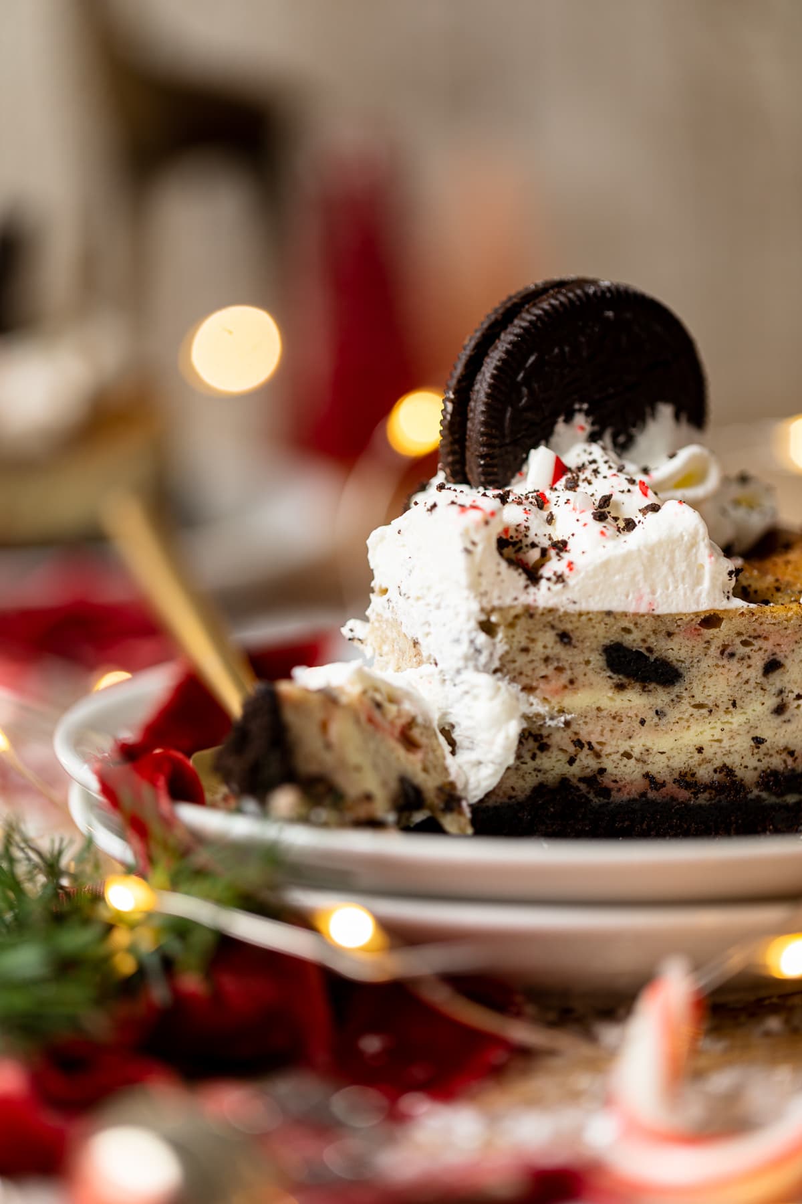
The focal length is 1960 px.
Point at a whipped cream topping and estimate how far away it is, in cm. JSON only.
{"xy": [546, 565], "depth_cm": 31.4}
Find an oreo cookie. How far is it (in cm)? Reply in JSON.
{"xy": [564, 374], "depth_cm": 33.7}
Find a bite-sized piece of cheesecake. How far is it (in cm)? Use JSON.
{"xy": [341, 755], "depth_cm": 29.2}
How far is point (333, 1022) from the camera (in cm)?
27.9
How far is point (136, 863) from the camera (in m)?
0.29
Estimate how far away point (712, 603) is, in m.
0.32
